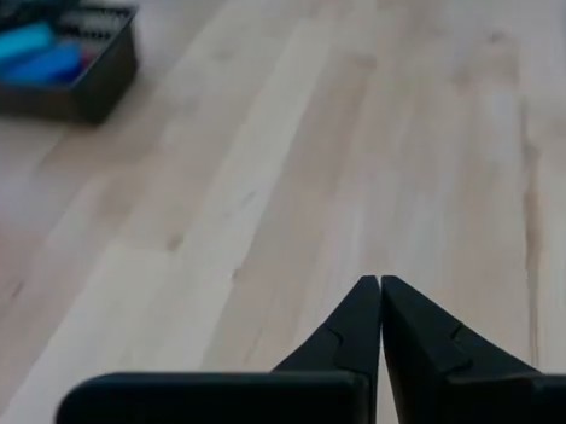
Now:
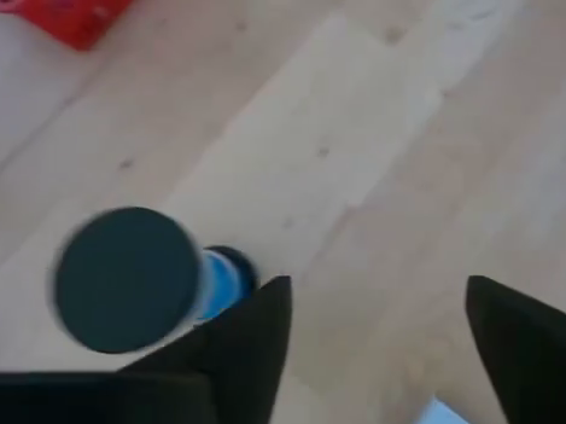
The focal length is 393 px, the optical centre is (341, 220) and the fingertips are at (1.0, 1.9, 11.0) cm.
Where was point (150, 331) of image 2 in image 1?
out of view
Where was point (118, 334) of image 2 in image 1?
out of view
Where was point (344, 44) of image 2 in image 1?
[128, 268]
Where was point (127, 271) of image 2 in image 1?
out of view
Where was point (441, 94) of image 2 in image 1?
[232, 276]
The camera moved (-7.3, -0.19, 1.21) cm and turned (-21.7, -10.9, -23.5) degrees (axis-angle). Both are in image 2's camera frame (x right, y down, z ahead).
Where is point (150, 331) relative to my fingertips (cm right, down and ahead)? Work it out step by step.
In image 1: out of view, so can't triangulate
Depth ~ 11.5 cm
Right of the camera = (x - centre x) * depth / focal length = (150 - 341) * 11.5 / 393 = -5.6 cm
Down from the camera = (y - centre y) * depth / focal length = (331 - 220) * 11.5 / 393 = 3.2 cm
From the fingertips = (right, down, depth) - fingertips = (-5.6, 3.2, 11.5) - (1.0, 1.9, 11.0) = (-6.6, 1.3, 0.5) cm
Between the fingers? no
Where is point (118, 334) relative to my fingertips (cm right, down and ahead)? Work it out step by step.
In image 1: out of view, so can't triangulate
Depth ~ 11.4 cm
Right of the camera = (x - centre x) * depth / focal length = (118 - 341) * 11.4 / 393 = -6.5 cm
Down from the camera = (y - centre y) * depth / focal length = (334 - 220) * 11.4 / 393 = 3.3 cm
From the fingertips = (right, down, depth) - fingertips = (-6.5, 3.3, 11.4) - (1.0, 1.9, 11.0) = (-7.5, 1.4, 0.4) cm
Between the fingers? no
